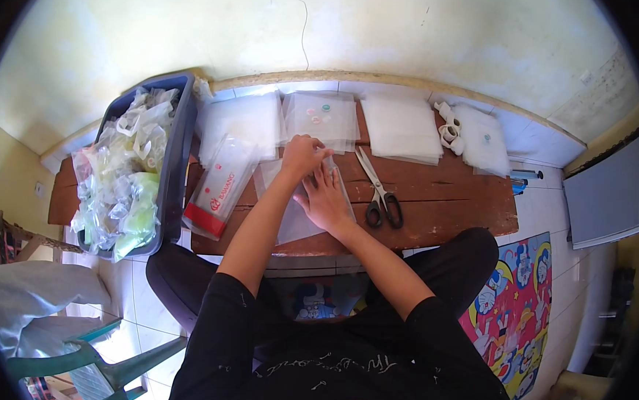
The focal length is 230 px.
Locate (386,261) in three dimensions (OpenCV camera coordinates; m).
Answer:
(0.121, 0.110, 0.382)

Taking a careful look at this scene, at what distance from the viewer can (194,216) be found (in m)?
0.497

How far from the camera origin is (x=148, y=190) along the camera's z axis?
0.351 m

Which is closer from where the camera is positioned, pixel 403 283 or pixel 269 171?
pixel 403 283

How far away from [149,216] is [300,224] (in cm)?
33.8

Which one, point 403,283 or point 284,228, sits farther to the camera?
point 284,228

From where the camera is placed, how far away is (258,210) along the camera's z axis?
1.245ft

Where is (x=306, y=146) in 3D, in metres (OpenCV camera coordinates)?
(-0.026, -0.112, 0.462)

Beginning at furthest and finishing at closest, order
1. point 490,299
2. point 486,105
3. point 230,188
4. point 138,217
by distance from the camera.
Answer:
point 490,299 > point 486,105 > point 230,188 > point 138,217

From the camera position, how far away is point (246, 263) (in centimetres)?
32.0

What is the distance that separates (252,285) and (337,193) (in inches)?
11.00

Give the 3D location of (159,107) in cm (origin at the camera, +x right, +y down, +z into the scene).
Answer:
(-41.0, -24.3, 43.5)

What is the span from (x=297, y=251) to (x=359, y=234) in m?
0.151

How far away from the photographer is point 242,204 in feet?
1.683

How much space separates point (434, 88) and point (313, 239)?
599mm

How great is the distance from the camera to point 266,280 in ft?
2.382

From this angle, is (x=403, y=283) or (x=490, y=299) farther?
(x=490, y=299)

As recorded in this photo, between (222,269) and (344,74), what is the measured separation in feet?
1.904

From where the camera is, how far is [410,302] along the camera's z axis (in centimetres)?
32.5

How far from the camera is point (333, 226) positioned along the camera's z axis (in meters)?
0.465

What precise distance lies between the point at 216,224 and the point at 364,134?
1.432 feet

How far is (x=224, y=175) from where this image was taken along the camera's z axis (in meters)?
0.511

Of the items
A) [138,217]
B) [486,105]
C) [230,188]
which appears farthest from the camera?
[486,105]
